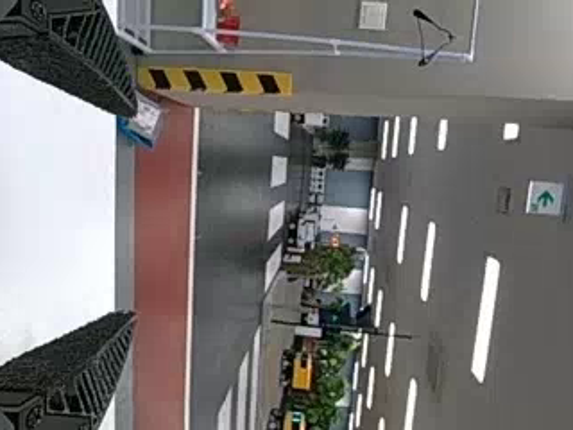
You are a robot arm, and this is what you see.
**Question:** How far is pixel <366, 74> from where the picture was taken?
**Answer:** 1.83 meters

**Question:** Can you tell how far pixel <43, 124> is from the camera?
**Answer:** 0.31 meters

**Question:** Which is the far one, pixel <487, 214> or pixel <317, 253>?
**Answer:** pixel <317, 253>

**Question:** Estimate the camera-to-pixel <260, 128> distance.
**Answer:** 5.41 meters

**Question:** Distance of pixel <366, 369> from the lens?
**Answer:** 11.58 meters

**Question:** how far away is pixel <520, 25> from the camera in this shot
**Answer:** 1.71 meters

